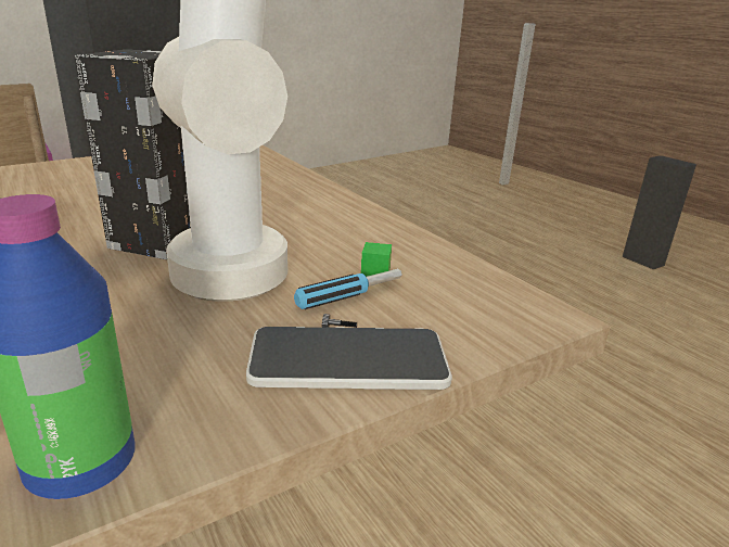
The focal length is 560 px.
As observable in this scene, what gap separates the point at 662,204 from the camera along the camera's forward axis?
2.539m

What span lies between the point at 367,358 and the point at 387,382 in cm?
2.8

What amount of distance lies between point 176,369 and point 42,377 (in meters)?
0.141

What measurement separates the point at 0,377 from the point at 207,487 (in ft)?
0.393

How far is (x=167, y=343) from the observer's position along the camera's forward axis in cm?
42.1

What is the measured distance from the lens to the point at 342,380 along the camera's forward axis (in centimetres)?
38.1

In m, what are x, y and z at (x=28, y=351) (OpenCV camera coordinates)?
(-0.153, 0.035, 0.247)

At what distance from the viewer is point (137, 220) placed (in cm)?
54.2

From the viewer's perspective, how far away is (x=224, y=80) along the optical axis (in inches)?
16.11

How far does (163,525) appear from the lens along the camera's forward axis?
0.967 feet

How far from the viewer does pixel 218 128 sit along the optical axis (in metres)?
0.421

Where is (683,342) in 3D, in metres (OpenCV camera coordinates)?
(1.139, 0.247, 2.092)

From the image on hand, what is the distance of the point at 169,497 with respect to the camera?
0.293 meters

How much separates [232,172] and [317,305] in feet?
0.432

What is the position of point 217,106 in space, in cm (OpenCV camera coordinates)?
(-11.0, -12.4, 41.4)

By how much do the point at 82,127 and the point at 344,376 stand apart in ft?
4.722

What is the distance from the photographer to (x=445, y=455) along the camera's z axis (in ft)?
4.970

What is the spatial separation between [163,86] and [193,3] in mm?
69
